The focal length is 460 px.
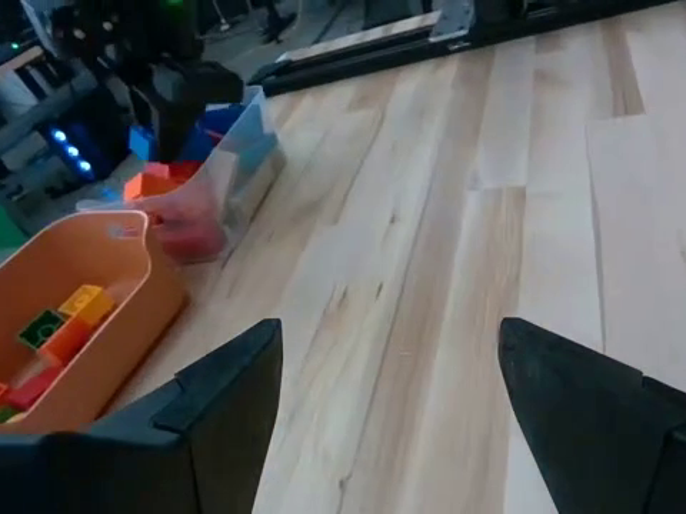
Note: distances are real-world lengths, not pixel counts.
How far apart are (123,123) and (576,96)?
149.02 inches

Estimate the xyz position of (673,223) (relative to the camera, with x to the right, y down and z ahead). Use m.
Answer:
(0.202, -0.021, 0.278)

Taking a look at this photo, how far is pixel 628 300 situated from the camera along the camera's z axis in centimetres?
25.2

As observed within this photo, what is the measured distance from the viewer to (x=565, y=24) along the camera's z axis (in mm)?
528

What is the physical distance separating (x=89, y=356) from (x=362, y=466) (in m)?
0.200

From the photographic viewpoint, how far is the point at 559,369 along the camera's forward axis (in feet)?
0.262

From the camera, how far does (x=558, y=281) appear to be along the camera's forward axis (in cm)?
27.8

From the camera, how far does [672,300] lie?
0.243 m

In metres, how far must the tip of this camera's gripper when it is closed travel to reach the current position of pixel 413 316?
0.193

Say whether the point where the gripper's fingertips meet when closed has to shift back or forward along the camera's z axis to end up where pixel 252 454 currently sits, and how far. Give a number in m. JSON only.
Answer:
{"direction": "back", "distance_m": 0.026}

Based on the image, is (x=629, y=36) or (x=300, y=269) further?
(x=629, y=36)

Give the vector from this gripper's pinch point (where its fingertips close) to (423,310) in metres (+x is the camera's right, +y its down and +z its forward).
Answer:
(0.041, 0.015, 0.190)

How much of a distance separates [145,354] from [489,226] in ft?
0.915

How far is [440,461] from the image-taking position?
22.5cm

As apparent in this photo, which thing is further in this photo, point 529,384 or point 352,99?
point 352,99

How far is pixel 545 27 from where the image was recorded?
1.761ft

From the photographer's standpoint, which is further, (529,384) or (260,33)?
(260,33)

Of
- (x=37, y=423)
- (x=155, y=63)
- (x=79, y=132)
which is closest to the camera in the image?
(x=37, y=423)

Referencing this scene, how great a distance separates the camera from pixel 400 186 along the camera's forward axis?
0.410m

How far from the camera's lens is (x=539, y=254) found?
29.8 centimetres

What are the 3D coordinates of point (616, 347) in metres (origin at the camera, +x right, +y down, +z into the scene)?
(0.141, 0.047, 0.235)

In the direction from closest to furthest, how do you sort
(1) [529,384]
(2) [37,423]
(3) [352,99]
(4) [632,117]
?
(1) [529,384]
(2) [37,423]
(4) [632,117]
(3) [352,99]

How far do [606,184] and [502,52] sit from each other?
0.944 feet

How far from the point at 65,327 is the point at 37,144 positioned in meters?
3.802

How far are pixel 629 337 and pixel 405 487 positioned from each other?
13.8cm

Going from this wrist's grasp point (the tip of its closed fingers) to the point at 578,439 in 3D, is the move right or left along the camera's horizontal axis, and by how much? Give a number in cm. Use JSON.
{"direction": "right", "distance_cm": 2.8}

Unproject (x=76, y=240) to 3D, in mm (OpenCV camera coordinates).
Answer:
(-243, -15, 421)
